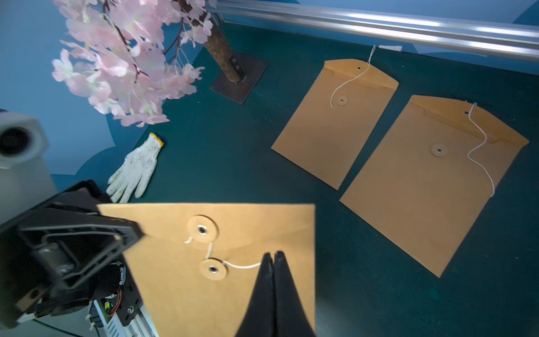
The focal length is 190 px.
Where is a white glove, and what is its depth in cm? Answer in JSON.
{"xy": [133, 173], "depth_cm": 58.2}
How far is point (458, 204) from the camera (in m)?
0.305
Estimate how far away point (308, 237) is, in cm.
13.6
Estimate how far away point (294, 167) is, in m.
0.422
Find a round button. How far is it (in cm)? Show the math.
Pixel: (214, 269)
Edges: (204, 260), (222, 278)
Span in pixels = √((222 − 204)² + (278 − 260)²) = 25 px
Real span ≈ 2.2 cm
Depth = focal length × real span / span in pixels = 190 × 2.2 / 25 = 16.7 cm
